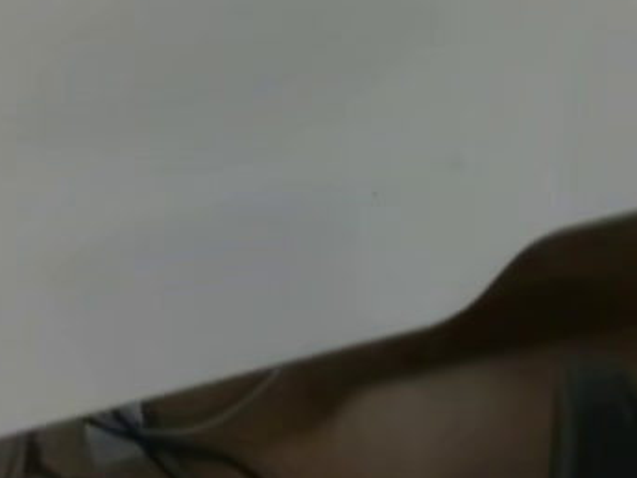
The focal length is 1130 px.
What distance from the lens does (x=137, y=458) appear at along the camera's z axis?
119.5 cm

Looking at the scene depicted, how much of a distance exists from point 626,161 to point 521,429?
0.782 metres

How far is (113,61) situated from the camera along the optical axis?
46.5 cm

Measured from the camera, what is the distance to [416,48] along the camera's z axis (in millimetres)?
463

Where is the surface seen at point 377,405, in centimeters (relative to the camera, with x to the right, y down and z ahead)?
(6.2, 17.5, 119.9)

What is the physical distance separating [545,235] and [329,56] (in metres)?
0.115

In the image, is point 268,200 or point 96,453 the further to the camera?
point 96,453

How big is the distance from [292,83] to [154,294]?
0.101 metres

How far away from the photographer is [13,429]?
1.444 feet

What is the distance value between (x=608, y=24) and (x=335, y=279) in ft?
0.514

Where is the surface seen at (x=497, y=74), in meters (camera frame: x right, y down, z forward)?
(0.074, -0.068, 0.461)

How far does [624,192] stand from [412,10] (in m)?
0.116

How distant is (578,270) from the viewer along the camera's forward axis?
121.7 centimetres

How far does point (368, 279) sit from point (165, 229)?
83 millimetres

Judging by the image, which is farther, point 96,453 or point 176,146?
point 96,453

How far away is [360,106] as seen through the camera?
45.9 cm

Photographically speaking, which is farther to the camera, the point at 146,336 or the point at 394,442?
the point at 394,442

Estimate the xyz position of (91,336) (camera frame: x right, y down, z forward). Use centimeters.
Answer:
(-8.7, 3.7, 44.6)

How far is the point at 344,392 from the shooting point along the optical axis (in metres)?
1.202

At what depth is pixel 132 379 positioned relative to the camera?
44.3 centimetres

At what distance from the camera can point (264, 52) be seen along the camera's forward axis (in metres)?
0.464
